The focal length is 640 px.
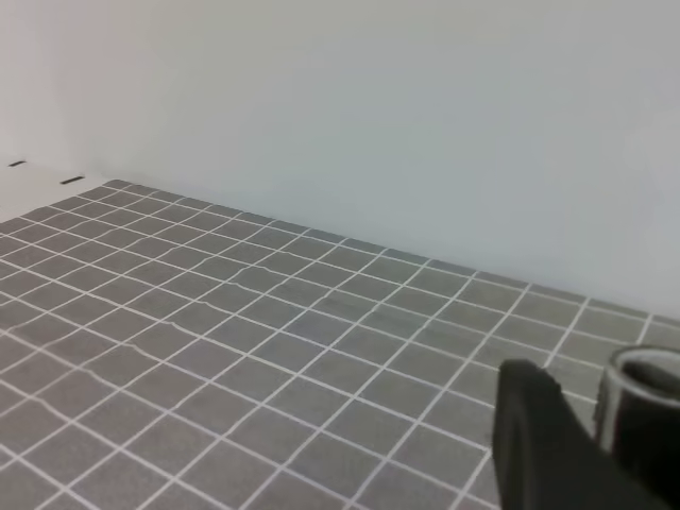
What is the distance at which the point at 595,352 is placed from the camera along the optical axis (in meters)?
0.465

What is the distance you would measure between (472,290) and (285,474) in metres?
0.255

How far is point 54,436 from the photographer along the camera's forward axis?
1.322ft

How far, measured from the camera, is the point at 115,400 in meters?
0.432

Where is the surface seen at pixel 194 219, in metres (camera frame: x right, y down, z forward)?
(-0.148, -0.059, 0.715)

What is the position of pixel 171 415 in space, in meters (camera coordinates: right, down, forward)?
(-0.101, 0.092, 0.416)

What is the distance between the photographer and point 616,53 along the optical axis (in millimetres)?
452

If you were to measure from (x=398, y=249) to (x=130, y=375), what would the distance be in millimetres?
286

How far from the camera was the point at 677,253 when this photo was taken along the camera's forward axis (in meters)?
0.486

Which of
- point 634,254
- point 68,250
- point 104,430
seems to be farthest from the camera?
point 68,250

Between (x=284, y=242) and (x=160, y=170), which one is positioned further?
(x=160, y=170)

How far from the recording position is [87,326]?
1.701 feet

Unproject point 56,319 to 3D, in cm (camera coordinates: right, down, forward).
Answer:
(-22.2, 3.8, 53.1)

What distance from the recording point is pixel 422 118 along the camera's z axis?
0.558 m

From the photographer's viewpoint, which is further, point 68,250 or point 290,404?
point 68,250

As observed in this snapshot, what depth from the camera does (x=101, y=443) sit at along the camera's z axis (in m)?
0.396

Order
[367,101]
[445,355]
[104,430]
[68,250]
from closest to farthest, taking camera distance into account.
[104,430] → [445,355] → [367,101] → [68,250]

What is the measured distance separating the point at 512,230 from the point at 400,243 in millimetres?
114

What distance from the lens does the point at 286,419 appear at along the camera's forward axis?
1.342 feet

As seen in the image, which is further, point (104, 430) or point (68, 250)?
point (68, 250)

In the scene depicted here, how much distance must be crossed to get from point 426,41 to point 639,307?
272 millimetres

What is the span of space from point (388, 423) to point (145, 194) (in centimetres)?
50.5

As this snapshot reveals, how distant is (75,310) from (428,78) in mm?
352
